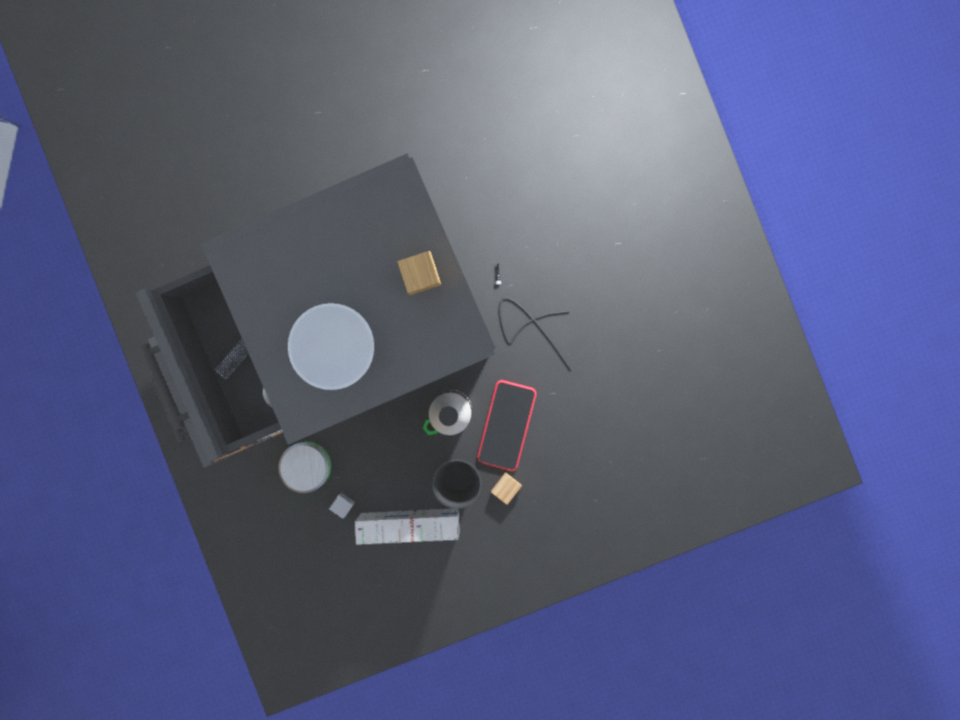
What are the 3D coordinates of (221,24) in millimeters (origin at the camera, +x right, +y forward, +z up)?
(-447, 1659, 581)

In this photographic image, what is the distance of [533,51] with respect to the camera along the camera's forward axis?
1659 millimetres

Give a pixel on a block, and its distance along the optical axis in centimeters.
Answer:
[506, 488], 164.3 centimeters

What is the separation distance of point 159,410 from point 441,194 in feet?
2.020

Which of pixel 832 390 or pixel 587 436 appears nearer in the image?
pixel 587 436

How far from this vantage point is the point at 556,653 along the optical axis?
2535 millimetres

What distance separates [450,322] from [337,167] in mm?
696

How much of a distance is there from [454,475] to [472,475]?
31 millimetres

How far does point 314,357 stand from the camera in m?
1.060

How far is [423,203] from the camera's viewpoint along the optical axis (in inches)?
41.90

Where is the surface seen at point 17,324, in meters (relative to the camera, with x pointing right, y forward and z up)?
(-1.222, 2.533, 0.094)

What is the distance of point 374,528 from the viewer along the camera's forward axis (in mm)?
1577

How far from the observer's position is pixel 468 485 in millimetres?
1657

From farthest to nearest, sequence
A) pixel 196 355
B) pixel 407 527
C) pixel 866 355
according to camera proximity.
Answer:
pixel 866 355 → pixel 407 527 → pixel 196 355

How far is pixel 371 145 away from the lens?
5.445ft

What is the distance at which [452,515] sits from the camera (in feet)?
5.210

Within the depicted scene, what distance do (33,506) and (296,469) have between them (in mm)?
1273

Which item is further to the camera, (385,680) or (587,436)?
(385,680)

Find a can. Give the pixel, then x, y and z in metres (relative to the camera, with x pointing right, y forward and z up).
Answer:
[304, 467], at (-0.298, 1.626, -0.182)
